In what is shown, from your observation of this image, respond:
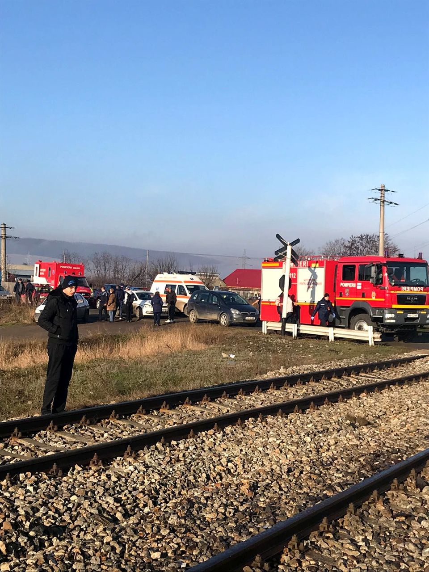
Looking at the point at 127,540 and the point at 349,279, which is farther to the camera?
the point at 349,279

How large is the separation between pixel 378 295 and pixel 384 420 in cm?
1099

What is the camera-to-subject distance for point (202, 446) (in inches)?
285

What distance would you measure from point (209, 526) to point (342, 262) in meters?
17.2

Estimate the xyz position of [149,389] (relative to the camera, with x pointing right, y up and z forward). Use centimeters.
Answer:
(-123, -196, 1123)

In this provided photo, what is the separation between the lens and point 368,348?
61.6 ft

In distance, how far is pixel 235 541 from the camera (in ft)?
15.2

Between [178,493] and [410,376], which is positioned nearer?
[178,493]

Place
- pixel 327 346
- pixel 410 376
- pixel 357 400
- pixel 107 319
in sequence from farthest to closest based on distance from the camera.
pixel 107 319 > pixel 327 346 > pixel 410 376 > pixel 357 400

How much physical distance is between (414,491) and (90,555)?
3.23 m

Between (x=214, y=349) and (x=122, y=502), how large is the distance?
12.9 m

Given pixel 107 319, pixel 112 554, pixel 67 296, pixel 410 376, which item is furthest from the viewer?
pixel 107 319

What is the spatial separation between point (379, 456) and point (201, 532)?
122 inches

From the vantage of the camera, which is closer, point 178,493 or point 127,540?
point 127,540

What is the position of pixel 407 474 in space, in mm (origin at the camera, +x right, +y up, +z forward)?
(2007, -1965, 6199)

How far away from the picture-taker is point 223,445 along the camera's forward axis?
23.8 ft

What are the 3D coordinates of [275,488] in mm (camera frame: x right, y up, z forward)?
(601, -2006, 5910)

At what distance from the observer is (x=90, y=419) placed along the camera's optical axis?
821 centimetres

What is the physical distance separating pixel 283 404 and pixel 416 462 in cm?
312

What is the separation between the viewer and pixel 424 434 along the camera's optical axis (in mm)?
8258

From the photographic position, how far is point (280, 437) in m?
7.76

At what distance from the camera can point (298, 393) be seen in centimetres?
1102

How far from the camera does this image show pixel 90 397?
10.3 m
